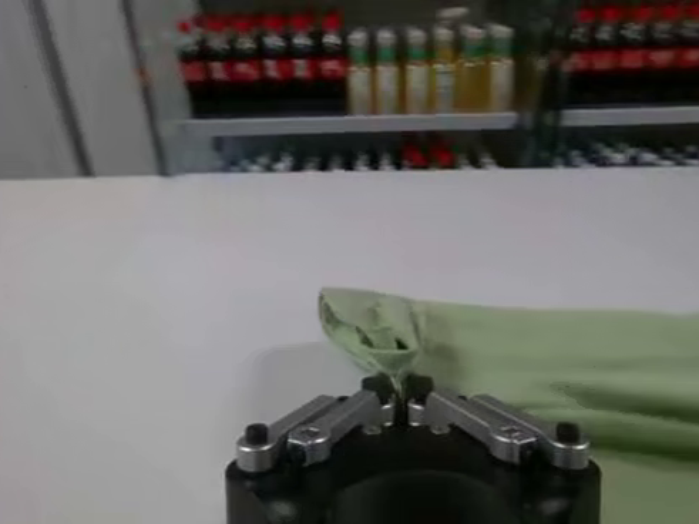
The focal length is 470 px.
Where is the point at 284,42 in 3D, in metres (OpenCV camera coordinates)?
(-0.163, -0.551, 1.191)

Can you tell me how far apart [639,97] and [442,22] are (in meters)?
0.596

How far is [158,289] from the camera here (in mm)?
365

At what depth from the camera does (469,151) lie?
1.453 meters

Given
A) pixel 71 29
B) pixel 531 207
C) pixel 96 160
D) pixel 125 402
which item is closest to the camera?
pixel 125 402

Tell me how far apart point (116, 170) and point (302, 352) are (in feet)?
6.568

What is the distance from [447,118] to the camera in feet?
3.979

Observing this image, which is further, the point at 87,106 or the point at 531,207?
the point at 87,106

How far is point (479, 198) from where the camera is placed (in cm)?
50.0

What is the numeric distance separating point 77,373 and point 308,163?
46.10 inches

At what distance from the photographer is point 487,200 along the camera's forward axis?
0.496 m

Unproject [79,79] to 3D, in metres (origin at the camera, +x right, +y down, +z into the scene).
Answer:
(-1.035, -0.700, 1.840)

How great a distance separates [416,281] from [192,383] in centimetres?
17.6

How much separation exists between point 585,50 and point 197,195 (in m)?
1.098

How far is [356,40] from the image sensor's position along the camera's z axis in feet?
3.887

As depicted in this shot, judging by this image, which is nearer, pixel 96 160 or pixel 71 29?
pixel 71 29

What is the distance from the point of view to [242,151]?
4.952ft

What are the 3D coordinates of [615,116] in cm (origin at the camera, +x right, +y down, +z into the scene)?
(69.3, -37.9, 119.3)

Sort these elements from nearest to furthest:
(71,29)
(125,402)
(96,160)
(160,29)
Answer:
(125,402) → (160,29) → (71,29) → (96,160)

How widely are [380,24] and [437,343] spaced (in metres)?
1.363

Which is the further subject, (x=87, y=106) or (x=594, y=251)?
(x=87, y=106)

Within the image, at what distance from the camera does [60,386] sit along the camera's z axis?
0.910 ft

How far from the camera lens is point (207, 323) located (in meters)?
0.323
